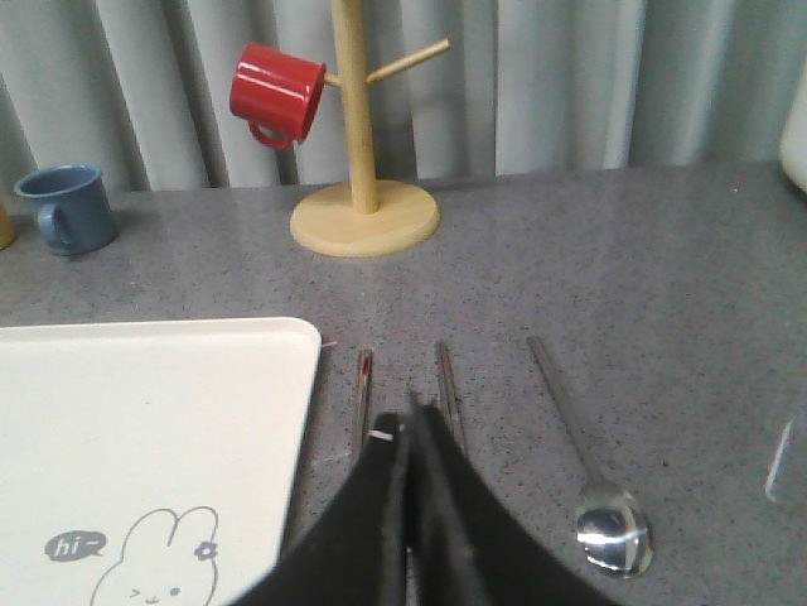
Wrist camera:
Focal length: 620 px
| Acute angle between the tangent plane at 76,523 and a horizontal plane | 0 degrees |
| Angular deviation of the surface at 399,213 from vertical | 90 degrees |
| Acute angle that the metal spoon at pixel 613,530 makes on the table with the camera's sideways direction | 90 degrees |
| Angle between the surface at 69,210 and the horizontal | 89 degrees |
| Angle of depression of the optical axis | 35 degrees |
